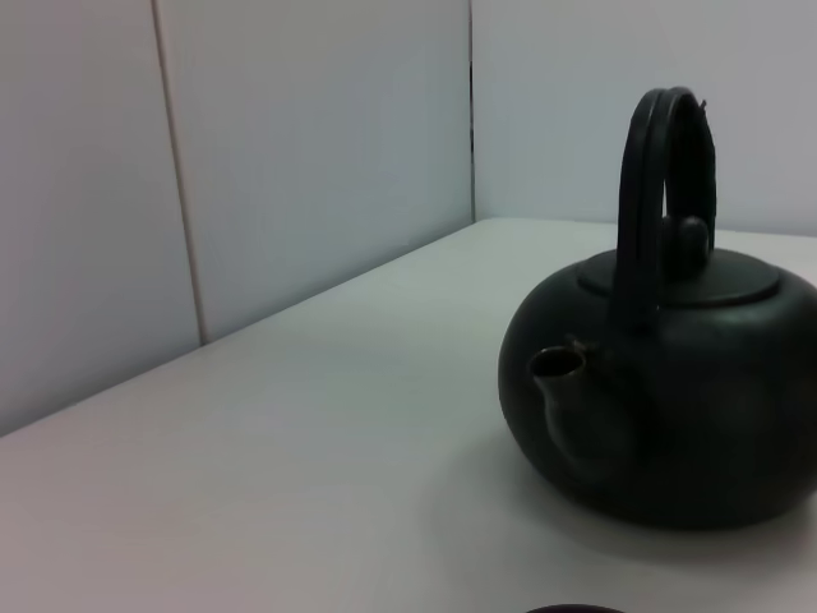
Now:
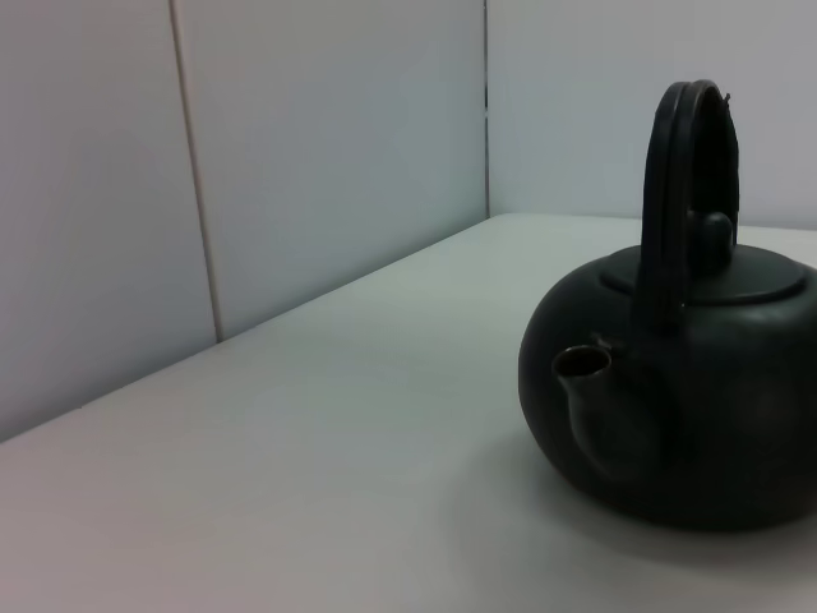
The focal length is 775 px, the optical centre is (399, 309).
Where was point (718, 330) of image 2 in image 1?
[692, 331]
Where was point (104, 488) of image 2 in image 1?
[87, 490]
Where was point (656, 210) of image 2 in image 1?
[632, 213]
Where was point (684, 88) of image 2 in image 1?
[660, 95]
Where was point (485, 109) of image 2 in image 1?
[471, 114]
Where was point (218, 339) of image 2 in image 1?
[203, 341]
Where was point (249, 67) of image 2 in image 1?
[235, 71]
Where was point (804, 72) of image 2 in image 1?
[785, 78]
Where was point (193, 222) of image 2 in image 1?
[178, 226]
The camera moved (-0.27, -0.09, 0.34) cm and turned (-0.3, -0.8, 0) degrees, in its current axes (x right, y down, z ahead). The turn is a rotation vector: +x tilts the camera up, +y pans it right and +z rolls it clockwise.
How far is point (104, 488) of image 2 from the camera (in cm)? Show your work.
Same point in image 1: (87, 490)
Lens distortion: small
Without the rotation = (87, 490) rotated by (0.3, 0.8, 0) degrees = (100, 485)
Parallax in x = 100 - 104 = -4 px, too small to triangulate
Estimated depth ≈ 34.3 cm
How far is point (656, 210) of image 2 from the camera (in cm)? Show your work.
Same point in image 1: (632, 213)
Lens distortion: small
Without the rotation = (632, 213) rotated by (0.3, 0.8, 0) degrees = (644, 208)
Parallax in x = 644 - 656 = -12 px
Pixels from centre = 644 - 399 = 245 px
Depth = (focal length * move right - pixels from centre * move ahead) / parallax = (775 * (-0.27) - 245 * 0.34) / (-12) = (-209.25 - 83.3) / (-12) = -292.55 / (-12) = 24.4 cm
